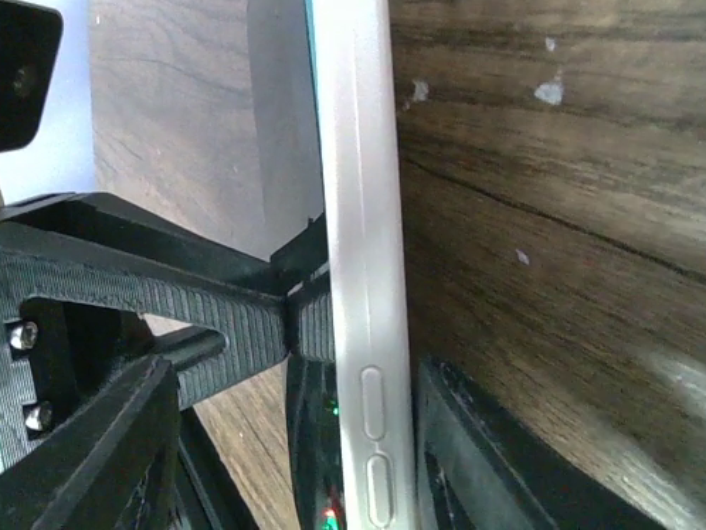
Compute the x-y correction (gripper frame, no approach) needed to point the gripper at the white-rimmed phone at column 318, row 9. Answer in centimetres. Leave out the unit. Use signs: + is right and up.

0.3, 6.1

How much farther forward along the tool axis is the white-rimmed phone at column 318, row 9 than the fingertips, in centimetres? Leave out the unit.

1.4

